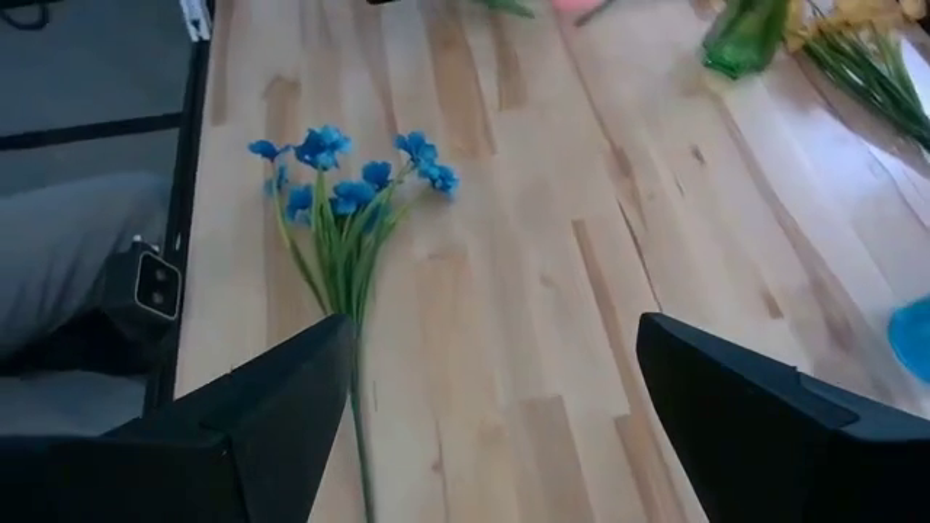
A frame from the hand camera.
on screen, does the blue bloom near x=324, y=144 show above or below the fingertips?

The blue bloom near x=324, y=144 appears above the fingertips in the image.

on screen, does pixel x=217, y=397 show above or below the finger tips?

In the picture, pixel x=217, y=397 is below the finger tips.

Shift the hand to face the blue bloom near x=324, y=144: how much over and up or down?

Roughly 0.113 m to the left and 0.012 m up.

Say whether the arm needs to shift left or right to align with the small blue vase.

The small blue vase? right.

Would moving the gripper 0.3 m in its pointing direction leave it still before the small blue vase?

nope

